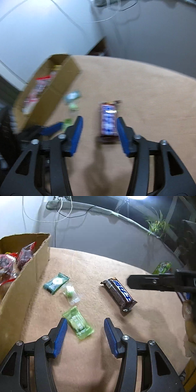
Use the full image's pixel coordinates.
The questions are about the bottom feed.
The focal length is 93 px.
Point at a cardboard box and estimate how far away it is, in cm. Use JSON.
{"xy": [16, 292], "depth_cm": 7.2}
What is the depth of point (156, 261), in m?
0.663
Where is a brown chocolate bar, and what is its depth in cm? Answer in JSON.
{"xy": [119, 294], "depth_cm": 15.9}
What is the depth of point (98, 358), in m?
0.100
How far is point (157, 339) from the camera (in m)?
0.136
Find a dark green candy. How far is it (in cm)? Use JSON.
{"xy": [56, 283], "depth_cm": 15.5}
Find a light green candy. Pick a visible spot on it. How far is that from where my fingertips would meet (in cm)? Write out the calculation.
Where the fingertips would meet: pixel (85, 320), depth ≈ 13.1 cm
Light green candy: pixel (79, 323), depth ≈ 12.2 cm
Forward = object depth - fingertip depth = 12.2 - 13.1 = -0.9 cm
Right of the fingertips ≈ -0.8 cm
Down from the fingertips ≈ 0.2 cm
Straight-line distance = √(forward² + right² + down²) = √((-0.9)² + (-0.8)² + 0.2²) = 1.2 cm
